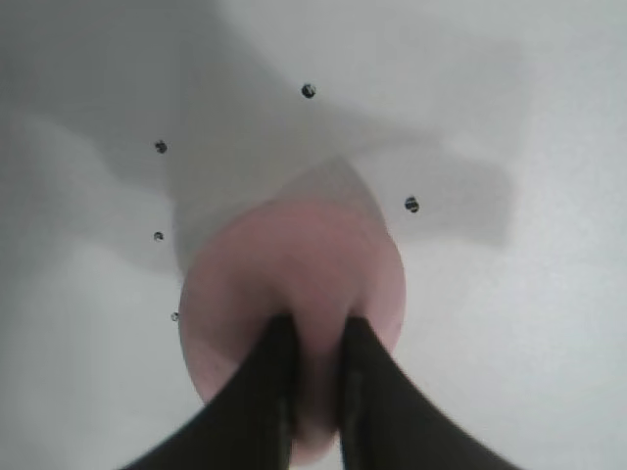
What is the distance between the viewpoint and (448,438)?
2.86 inches

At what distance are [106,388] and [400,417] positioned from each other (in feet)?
0.442

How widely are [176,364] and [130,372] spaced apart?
0.055ft

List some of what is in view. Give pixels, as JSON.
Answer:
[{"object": "soft peach", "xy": [294, 259]}]

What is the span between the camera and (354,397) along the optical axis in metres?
0.094

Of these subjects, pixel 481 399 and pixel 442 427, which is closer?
pixel 442 427

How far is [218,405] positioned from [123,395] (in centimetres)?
11.4

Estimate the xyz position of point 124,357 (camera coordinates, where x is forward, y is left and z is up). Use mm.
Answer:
(173, 66, -46)

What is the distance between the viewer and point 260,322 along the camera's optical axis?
127 millimetres

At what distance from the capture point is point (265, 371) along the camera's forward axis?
9.1 cm

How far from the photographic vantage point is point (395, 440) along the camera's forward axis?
0.071 m

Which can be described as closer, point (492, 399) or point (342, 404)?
point (342, 404)

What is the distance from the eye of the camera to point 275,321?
11.4 cm

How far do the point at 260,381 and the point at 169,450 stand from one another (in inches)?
0.89

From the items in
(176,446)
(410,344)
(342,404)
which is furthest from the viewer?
(410,344)

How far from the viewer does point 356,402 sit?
3.59 inches

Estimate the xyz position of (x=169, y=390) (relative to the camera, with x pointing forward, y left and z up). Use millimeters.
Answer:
(175, 51, -57)

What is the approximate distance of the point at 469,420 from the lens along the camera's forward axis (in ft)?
0.552
